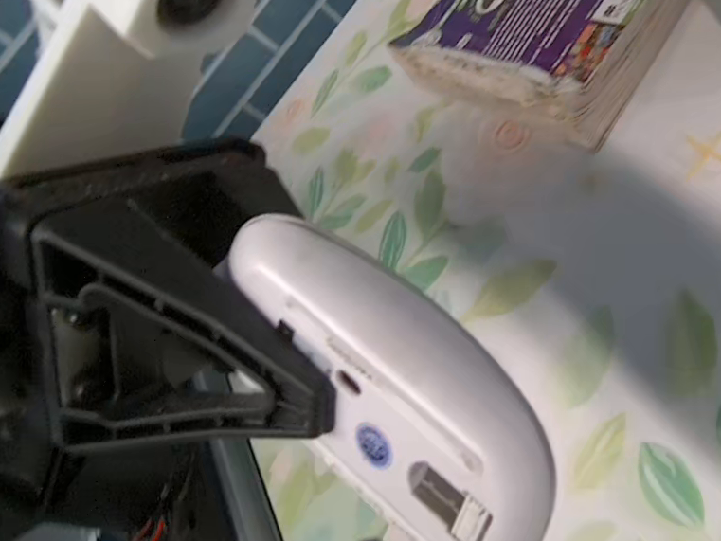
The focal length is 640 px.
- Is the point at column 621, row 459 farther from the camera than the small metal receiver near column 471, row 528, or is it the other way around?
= point at column 621, row 459
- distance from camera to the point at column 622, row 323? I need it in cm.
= 27.6
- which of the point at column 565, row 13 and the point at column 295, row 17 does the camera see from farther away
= point at column 295, row 17
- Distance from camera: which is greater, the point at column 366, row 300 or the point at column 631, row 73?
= point at column 631, row 73
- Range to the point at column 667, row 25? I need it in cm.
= 31.5
